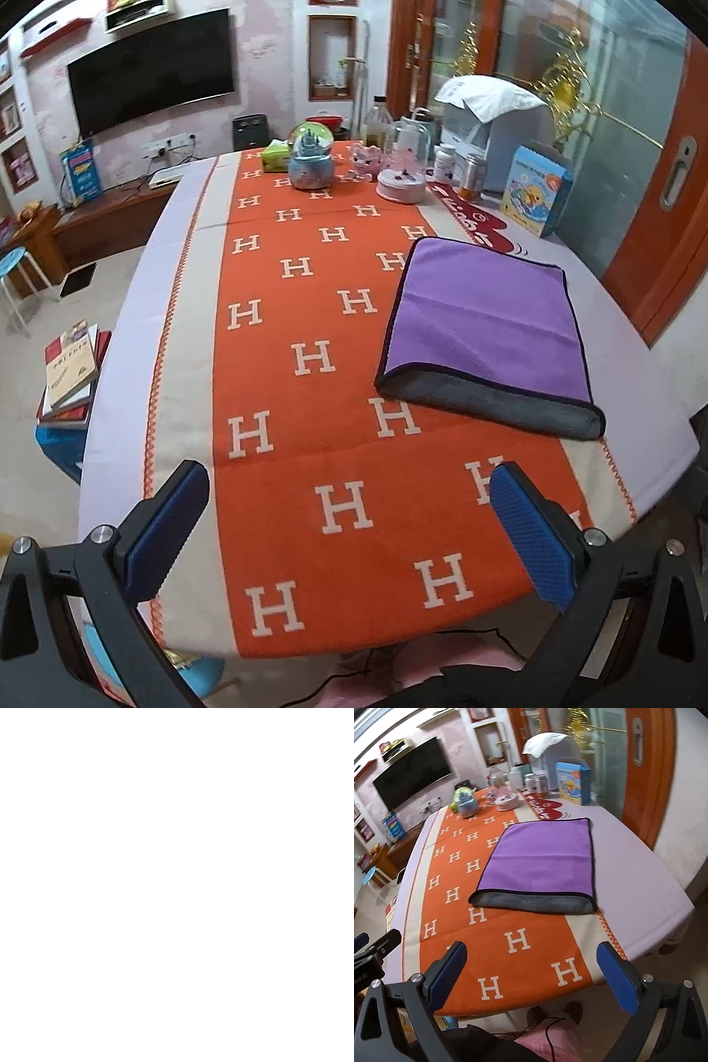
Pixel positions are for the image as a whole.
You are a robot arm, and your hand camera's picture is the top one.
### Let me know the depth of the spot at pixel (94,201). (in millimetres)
1644 mm

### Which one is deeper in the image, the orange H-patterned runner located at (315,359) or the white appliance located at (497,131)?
The white appliance

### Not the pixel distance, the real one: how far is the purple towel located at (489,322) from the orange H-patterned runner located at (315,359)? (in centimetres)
24 cm

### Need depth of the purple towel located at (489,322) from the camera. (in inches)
17 in

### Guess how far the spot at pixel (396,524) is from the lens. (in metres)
0.27 m

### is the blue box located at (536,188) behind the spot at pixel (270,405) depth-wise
Yes

